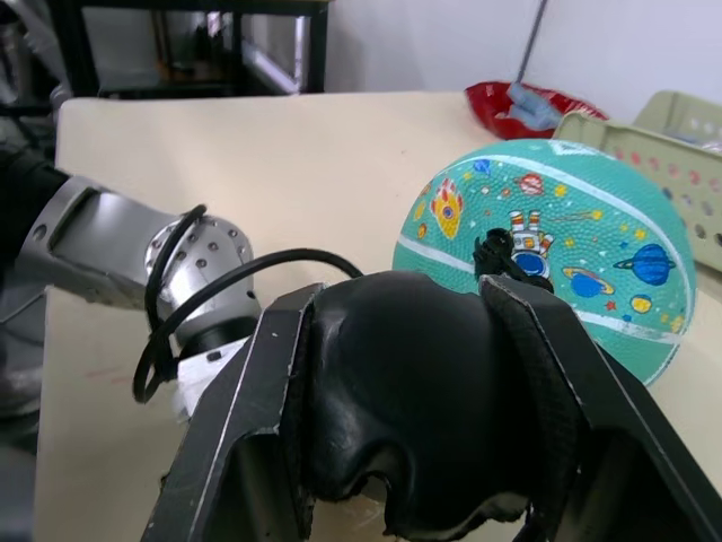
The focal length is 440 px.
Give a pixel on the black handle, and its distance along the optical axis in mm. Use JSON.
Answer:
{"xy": [411, 418], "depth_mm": 65}

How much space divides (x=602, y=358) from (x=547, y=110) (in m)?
0.72

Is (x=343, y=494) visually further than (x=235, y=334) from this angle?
No

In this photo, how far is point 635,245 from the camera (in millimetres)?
202

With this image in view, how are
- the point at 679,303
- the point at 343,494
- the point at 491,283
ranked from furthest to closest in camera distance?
the point at 679,303
the point at 491,283
the point at 343,494

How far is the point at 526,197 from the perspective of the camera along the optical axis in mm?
220

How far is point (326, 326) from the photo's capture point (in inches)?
2.96

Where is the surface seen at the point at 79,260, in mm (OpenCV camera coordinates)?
(-150, -3, 231)

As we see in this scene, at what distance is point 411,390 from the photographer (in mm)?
68

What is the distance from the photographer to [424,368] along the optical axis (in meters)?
0.07

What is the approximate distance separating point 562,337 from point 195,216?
0.727 ft

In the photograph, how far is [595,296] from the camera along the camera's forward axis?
208mm

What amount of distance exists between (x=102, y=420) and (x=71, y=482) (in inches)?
1.48

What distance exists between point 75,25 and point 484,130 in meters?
1.08

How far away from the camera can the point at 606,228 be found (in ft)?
0.67

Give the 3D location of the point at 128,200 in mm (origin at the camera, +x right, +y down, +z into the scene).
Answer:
(-135, -37, 251)

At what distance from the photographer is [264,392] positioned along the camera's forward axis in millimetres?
62

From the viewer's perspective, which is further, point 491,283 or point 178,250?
point 178,250
